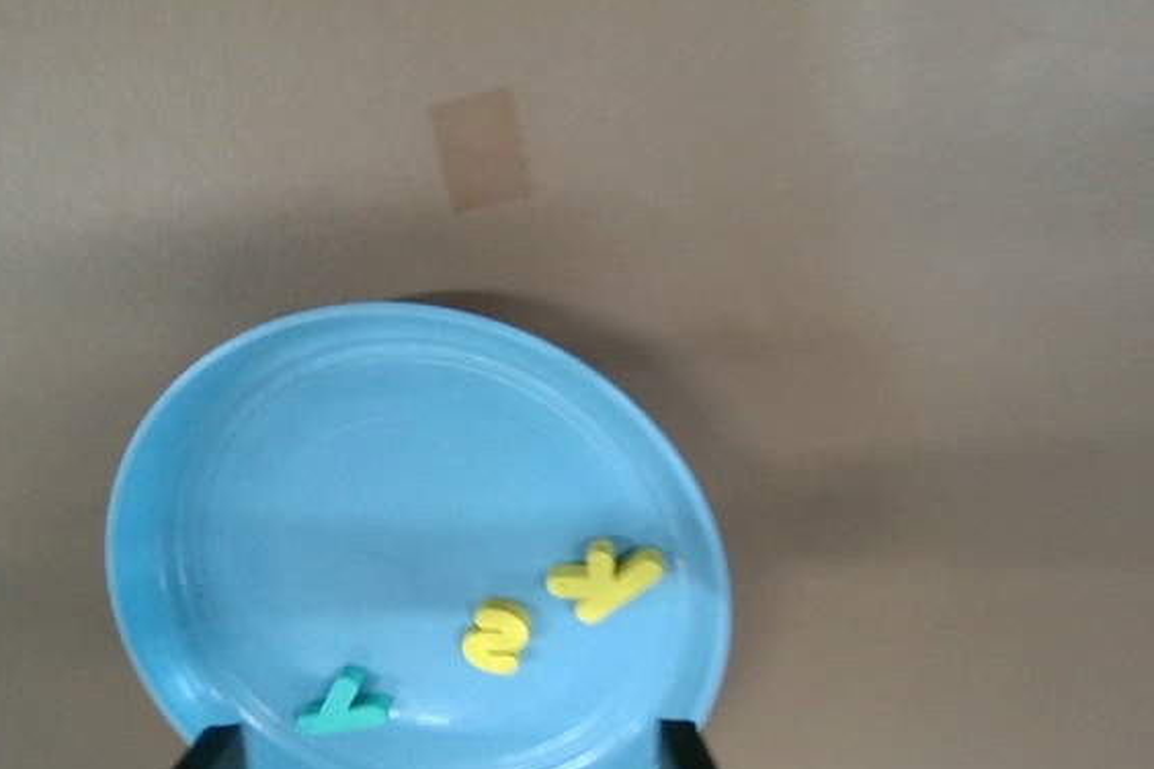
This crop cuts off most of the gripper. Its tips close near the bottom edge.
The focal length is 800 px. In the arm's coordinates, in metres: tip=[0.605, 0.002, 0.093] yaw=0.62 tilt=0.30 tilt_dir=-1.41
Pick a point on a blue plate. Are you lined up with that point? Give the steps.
Blue plate: at (367, 468)
Going straight down, the gripper lands at: (513, 532)
Gap right in the picture ≈ -0.047 m
Gap up in the picture ≈ 0.021 m
Picture right, in the arm's axes = (cos(yaw), sin(yaw)) = (cos(0.62), sin(0.62)) = (0.814, 0.581)
Picture up, in the arm's axes = (-sin(yaw), cos(yaw)) = (-0.581, 0.814)
Move = gap right · picture right + gap up · picture up = -0.047 · (0.814, 0.581) + 0.021 · (-0.581, 0.814) = (-0.050, -0.010) m
Target = tip + move = (0.605, 0.002) + (-0.050, -0.010) = (0.555, -0.008) m
Length of the move = √((-0.050)² + (-0.010)²) = 0.051 m
Lined up (within 0.02 m)? 0.051 ≥ 0.02, so no
